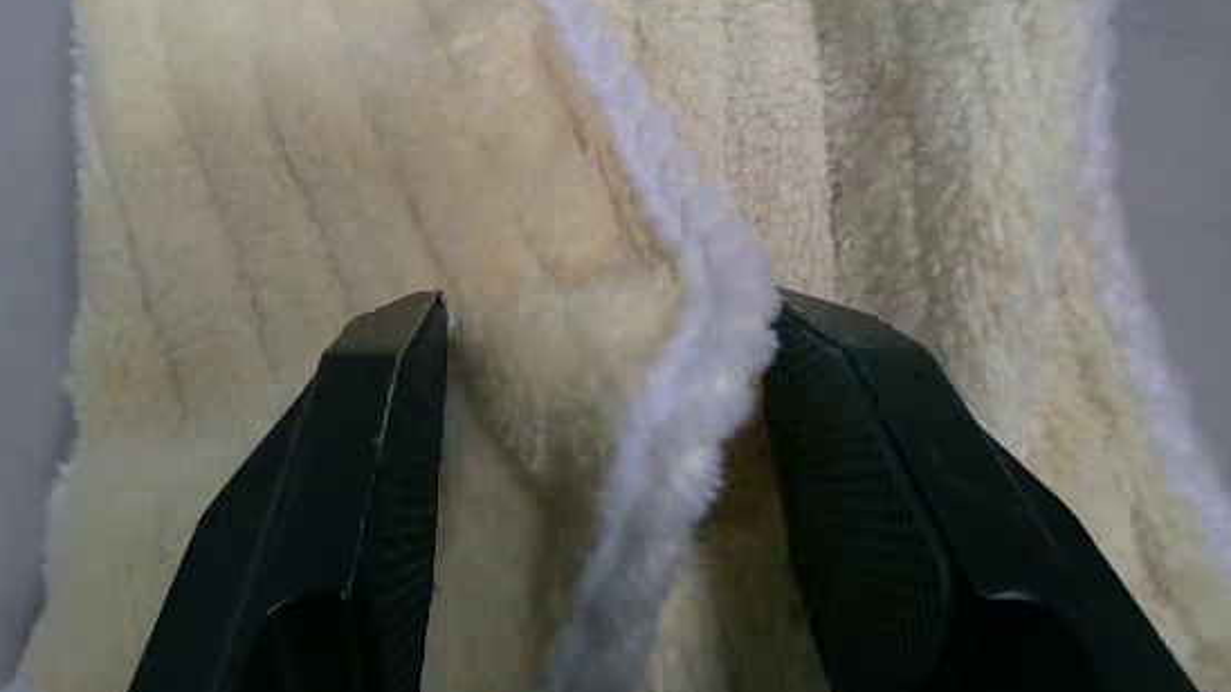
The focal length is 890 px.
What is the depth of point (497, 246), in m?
0.108
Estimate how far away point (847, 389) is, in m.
0.073
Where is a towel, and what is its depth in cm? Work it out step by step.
Location: (600, 21)
Edge pixels: (79, 239), (1122, 239)
Size in pixels = 1122 - 79 = 1043 px
True size ≈ 13.3 cm
Distance from the camera = focal length · true size / size in pixels = 890 · 13.3 / 1043 = 11.3 cm
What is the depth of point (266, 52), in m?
0.121
